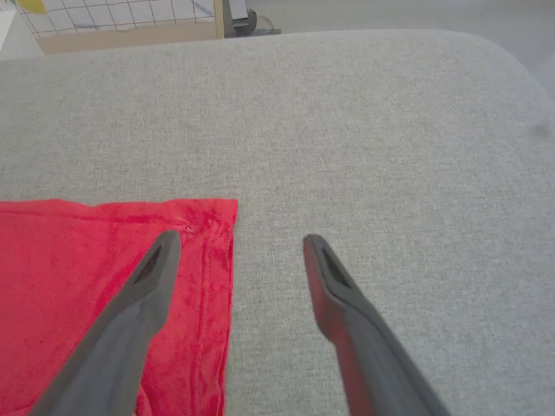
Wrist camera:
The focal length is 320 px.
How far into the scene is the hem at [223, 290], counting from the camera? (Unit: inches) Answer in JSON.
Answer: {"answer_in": 7.9}
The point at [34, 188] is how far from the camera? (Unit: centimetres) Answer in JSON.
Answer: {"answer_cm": 22.1}
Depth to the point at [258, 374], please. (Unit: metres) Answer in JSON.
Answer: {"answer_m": 0.188}
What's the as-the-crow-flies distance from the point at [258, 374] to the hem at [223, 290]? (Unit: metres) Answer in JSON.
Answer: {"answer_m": 0.052}
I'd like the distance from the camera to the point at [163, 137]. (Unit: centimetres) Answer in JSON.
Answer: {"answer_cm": 25.5}
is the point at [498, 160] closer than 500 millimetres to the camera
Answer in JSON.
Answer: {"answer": true}
